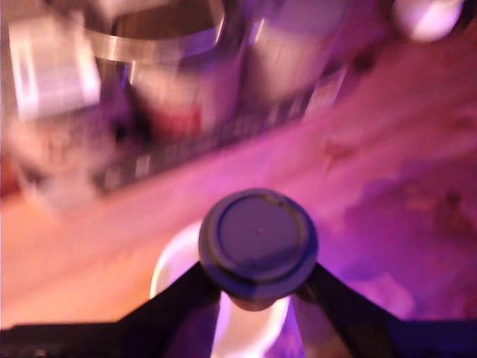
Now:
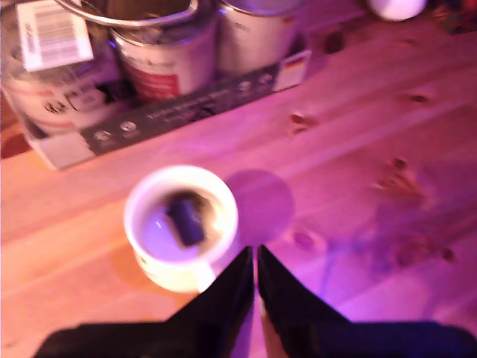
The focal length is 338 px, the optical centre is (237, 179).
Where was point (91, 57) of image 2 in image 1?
[101, 87]
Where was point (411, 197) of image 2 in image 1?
[470, 237]
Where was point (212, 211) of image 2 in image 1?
hidden
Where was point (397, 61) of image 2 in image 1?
[436, 80]
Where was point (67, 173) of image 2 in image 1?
[71, 217]
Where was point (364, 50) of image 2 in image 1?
[398, 68]
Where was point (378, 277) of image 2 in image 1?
hidden
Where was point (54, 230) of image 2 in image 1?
[56, 289]
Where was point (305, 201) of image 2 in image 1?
[349, 244]
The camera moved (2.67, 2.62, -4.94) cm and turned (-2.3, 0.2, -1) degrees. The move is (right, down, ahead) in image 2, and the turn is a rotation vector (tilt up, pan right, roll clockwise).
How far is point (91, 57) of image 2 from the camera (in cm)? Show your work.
In image 1: (101, 87)
Lens distortion: small
Without the rotation = (101, 87) rotated by (2.3, -0.2, 1) degrees = (100, 70)
Shift in y = 70 − 57 = 13 px
Pixels from centre = 70 − 179 = -109 px
Depth = (focal length × move down − pixels from centre × move ahead) ÷ shift = (338 × 2.62 − (-109) × (-4.94)) ÷ 13 = (885.56 − 538.46) ÷ 13 = 347.1 ÷ 13 = 26.7 cm
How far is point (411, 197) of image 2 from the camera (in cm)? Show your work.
In image 1: (470, 237)
Lens distortion: small
Without the rotation = (470, 237) rotated by (2.3, -0.2, 1) degrees = (466, 227)
Shift in x = 466 − 411 = 55 px
Pixels from centre = 466 − 237 = 229 px
Depth = (focal length × move right − pixels from centre × move ahead) ÷ shift = (338 × 2.67 − 229 × (-4.94)) ÷ 55 = (902.46 − (-1131.26)) ÷ 55 = 2033.72 ÷ 55 = 37.0 cm
